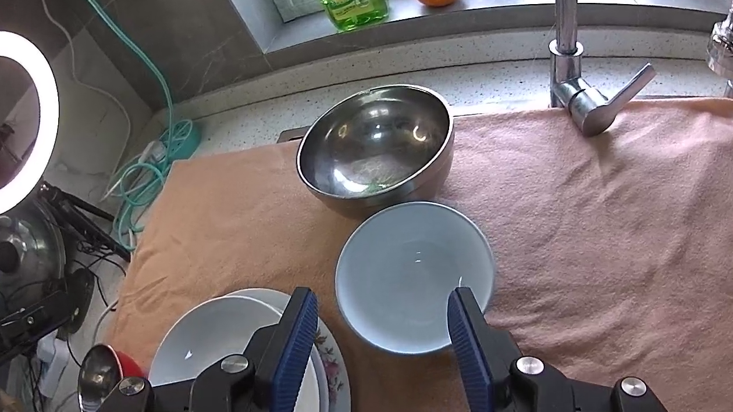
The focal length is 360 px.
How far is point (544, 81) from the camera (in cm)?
43.5
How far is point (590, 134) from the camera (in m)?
0.317
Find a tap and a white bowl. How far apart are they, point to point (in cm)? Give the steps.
Tap: at (590, 110), depth ≈ 29.5 cm
White bowl: at (400, 265), depth ≈ 27.2 cm
Difference across the image ≈ 23.1 cm
Depth difference = 29.5 - 27.2 = 2.3 cm
Straight-line distance = sqrt(difference across the image^2 + depth difference^2) = sqrt(23.1^2 + 2.3^2) = 23.2 cm
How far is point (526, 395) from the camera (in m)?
0.069
